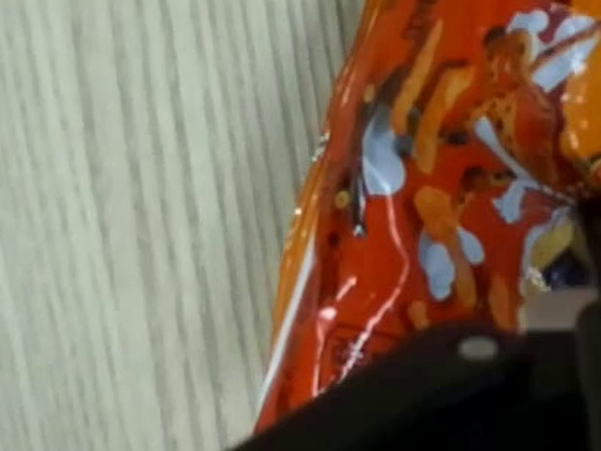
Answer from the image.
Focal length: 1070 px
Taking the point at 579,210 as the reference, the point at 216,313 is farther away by 2.9 inches.
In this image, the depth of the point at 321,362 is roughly 7.0 inches.
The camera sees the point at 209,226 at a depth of 9.1 inches.
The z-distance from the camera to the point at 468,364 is 4.6 inches.
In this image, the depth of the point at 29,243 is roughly 9.0 inches.
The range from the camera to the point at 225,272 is 9.2 inches.
